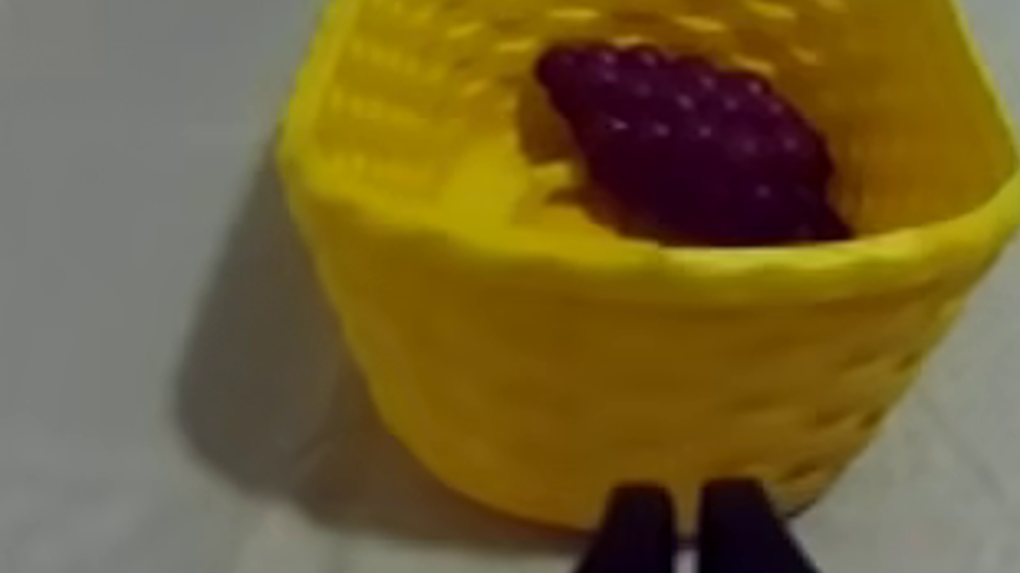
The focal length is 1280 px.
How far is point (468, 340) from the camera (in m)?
0.293
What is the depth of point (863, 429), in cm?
33.5
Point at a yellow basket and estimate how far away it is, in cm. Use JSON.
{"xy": [593, 360], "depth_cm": 28.8}
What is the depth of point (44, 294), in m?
0.419
